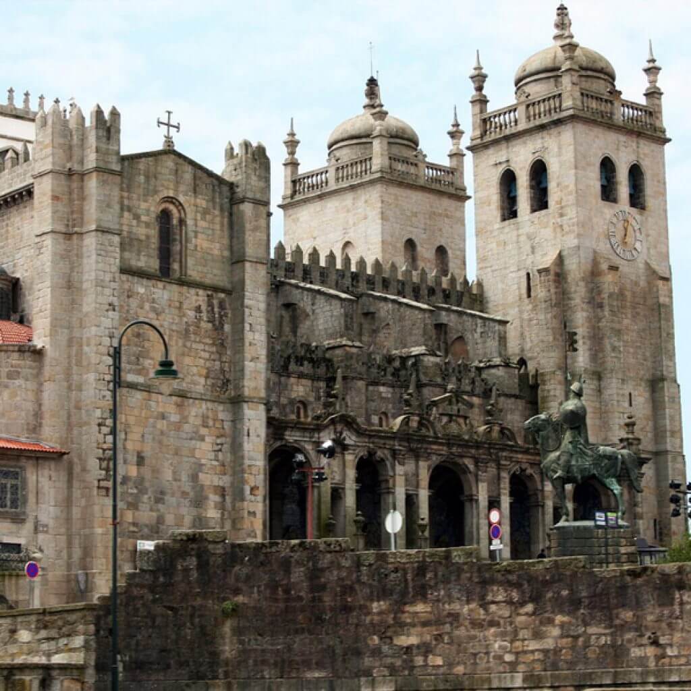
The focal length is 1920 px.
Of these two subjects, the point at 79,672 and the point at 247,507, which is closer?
the point at 79,672

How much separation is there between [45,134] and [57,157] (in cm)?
98

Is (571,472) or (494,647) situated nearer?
(494,647)

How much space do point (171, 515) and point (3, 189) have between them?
12.9 meters

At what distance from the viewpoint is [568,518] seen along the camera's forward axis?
174 feet

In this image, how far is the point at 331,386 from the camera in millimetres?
74375

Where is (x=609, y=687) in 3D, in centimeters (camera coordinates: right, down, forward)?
(559, 725, 4069)

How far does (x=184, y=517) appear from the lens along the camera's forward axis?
62844mm

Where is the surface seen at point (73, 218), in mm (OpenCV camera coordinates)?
(-8894, -4133, 62656)

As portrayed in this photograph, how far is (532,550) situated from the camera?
79.6 metres

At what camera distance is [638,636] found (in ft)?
133

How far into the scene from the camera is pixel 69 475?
6041 centimetres

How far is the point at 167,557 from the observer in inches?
1836

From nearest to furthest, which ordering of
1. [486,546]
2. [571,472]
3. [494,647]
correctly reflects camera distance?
[494,647], [571,472], [486,546]

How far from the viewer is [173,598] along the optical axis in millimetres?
46406

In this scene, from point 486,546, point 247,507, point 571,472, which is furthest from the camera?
point 486,546

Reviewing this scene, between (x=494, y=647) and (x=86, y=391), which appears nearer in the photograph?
(x=494, y=647)

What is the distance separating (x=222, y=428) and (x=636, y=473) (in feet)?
46.3

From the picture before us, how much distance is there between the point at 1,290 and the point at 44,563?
33.2ft

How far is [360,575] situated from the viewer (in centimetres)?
4397

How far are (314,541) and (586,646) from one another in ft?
23.7

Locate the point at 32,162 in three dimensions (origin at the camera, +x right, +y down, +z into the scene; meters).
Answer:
(-10.48, -6.11, 64.25)

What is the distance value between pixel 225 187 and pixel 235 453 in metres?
9.43
